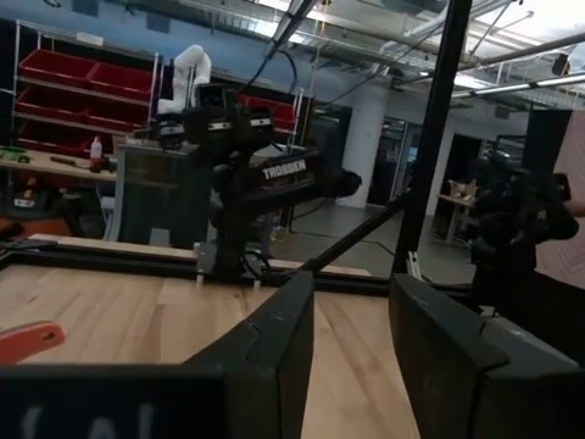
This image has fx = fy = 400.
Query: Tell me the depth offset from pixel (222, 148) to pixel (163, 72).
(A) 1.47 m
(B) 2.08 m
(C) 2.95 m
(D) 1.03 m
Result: (C) 2.95 m
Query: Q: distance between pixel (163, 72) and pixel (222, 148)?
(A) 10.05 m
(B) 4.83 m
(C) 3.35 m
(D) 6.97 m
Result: (C) 3.35 m
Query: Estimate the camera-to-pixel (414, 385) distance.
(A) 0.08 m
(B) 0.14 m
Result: (A) 0.08 m
